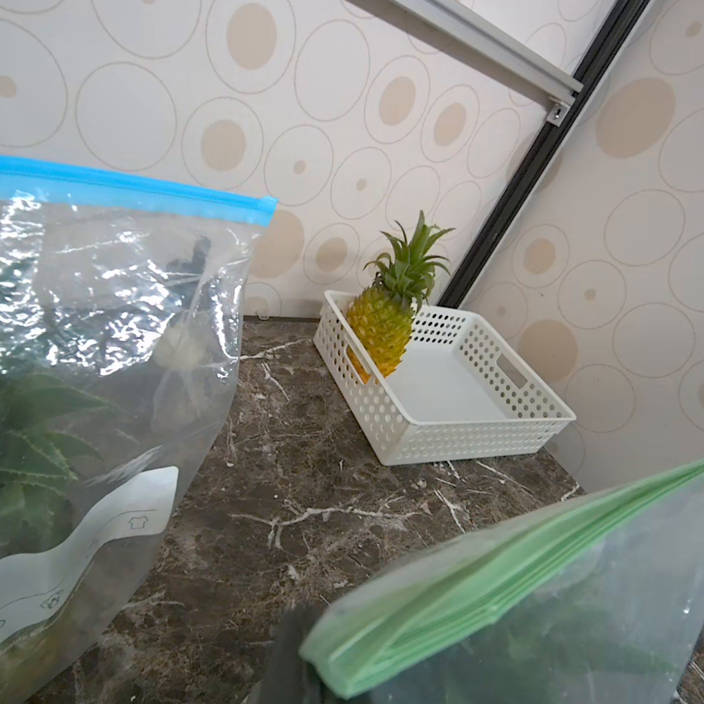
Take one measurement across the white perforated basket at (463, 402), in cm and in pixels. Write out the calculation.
True size ≈ 36.7 cm
Edges: (331, 374), (569, 408)
Size in pixels = √((569 − 331)² + (408 − 374)²) = 240 px
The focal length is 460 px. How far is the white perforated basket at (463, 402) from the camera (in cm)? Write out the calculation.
Depth = focal length × true size ÷ size in pixels = 460 × 36.7 ÷ 240 = 70.3 cm
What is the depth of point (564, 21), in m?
0.674
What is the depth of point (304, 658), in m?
0.077
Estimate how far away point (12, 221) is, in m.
0.144
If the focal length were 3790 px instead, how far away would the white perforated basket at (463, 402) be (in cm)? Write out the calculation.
Depth = focal length × true size ÷ size in pixels = 3790 × 36.7 ÷ 240 = 579.6 cm
